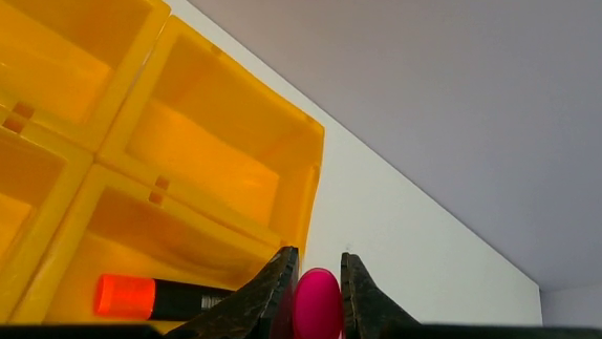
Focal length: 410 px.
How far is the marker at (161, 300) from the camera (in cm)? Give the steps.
Physical size: about 2.5 cm
Endpoints: (160, 319), (164, 280)
Apparent size = sqrt((164 - 160)^2 + (319 - 280)^2) = 39 px
Depth = focal length * physical size / apparent size = 410 * 2.5 / 39 = 26.3 cm
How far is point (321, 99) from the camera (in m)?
0.458
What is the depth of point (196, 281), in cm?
30.7
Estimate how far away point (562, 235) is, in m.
0.636
